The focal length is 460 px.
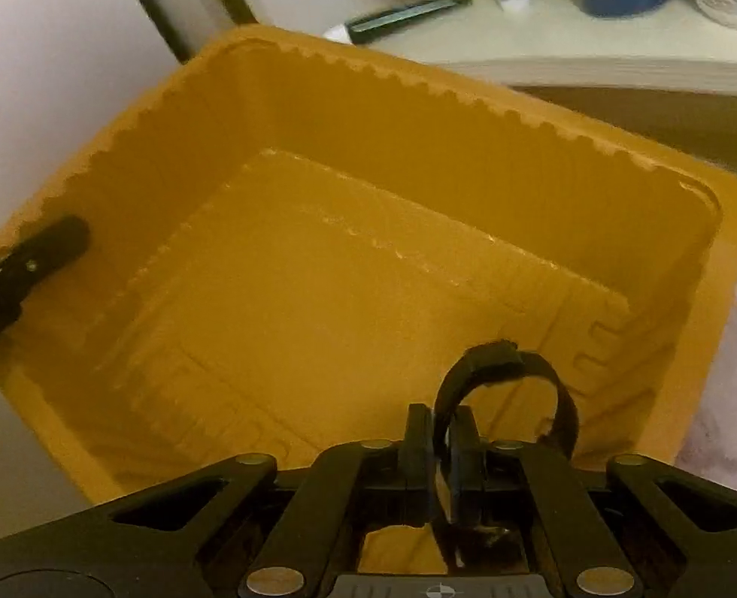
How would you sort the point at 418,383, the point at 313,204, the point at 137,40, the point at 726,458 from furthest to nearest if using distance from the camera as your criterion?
the point at 137,40, the point at 313,204, the point at 418,383, the point at 726,458

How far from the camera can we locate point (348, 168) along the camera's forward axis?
0.768 ft

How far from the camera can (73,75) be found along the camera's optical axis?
14.84 inches

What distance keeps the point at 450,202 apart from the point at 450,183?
0.01 metres

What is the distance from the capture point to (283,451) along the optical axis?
189 millimetres

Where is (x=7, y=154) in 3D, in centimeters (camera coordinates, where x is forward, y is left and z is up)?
(36.1, 33.1, 12.0)

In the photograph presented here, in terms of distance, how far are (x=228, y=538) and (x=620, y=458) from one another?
71 millimetres

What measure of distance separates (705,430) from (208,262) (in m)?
0.22

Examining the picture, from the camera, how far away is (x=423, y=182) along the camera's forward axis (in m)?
0.20

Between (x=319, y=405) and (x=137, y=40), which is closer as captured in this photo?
(x=319, y=405)

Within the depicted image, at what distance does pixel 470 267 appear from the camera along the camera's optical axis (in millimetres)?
198

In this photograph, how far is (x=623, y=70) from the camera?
0.13 metres

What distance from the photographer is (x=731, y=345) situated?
0.456ft

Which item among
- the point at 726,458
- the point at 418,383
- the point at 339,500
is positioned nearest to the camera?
the point at 339,500

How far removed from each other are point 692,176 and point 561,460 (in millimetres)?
97

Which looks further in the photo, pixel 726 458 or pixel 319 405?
pixel 319 405

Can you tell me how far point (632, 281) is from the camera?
164mm

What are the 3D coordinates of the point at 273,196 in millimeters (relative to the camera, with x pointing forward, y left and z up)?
(248, 48, 51)

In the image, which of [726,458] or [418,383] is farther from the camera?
[418,383]

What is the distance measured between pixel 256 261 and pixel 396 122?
0.09 meters

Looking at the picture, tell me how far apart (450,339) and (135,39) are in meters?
0.42

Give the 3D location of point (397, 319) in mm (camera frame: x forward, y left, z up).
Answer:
(199, -11, -8)

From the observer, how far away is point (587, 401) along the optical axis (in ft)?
0.52
